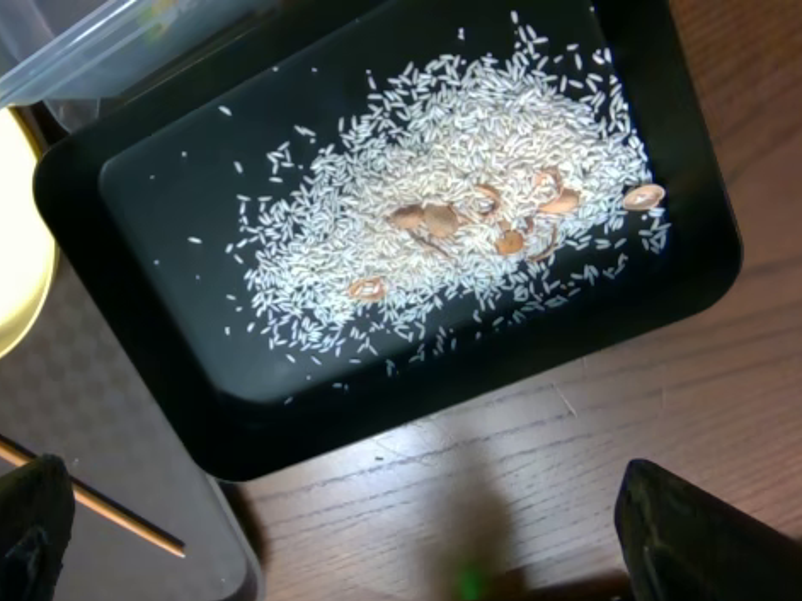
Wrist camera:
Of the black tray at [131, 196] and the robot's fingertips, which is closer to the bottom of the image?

The robot's fingertips are nearer the bottom of the image than the black tray at [131, 196].

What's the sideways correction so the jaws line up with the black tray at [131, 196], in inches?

About 4.2 in left.

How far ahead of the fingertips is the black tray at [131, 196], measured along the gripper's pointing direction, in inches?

8.2 in more.

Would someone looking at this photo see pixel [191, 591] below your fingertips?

Yes.

